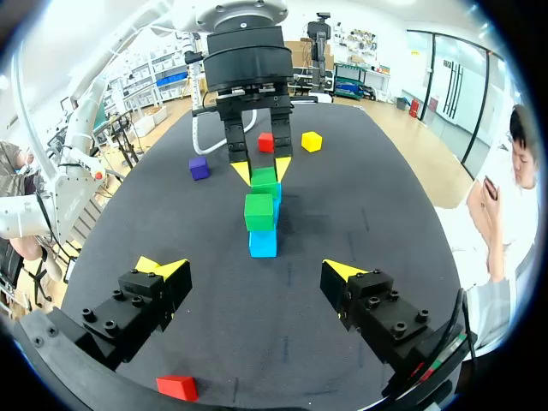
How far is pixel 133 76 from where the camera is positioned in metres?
2.16

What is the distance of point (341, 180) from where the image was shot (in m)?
0.30

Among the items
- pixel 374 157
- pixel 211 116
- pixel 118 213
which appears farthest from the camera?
pixel 211 116

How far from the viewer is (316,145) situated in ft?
1.15

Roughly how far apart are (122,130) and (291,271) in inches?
64.34

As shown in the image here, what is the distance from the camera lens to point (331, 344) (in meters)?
0.13

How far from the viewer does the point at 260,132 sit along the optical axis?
0.43 m

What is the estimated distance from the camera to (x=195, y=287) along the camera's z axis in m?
0.18

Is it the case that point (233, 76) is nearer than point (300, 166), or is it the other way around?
point (233, 76)

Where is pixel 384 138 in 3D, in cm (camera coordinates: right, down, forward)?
(34.8, -17.3, 40.7)

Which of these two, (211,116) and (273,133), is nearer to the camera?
(273,133)

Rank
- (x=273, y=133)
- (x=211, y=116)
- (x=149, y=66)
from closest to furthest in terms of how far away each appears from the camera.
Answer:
(x=273, y=133) < (x=211, y=116) < (x=149, y=66)

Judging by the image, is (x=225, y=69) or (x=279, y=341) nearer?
(x=225, y=69)

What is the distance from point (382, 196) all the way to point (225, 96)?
0.933 feet

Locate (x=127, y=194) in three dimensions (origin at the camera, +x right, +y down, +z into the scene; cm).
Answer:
(-28.3, -0.9, 30.4)

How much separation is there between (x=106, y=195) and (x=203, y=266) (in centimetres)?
206.8

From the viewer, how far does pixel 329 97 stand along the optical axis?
2105 mm

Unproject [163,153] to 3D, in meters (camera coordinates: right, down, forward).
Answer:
(-0.250, -0.115, 0.399)

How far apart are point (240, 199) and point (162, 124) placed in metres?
3.16

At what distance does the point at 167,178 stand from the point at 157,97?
4.57 m

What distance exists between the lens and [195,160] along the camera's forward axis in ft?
1.01

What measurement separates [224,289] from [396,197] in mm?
311

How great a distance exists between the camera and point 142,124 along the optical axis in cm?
224.6
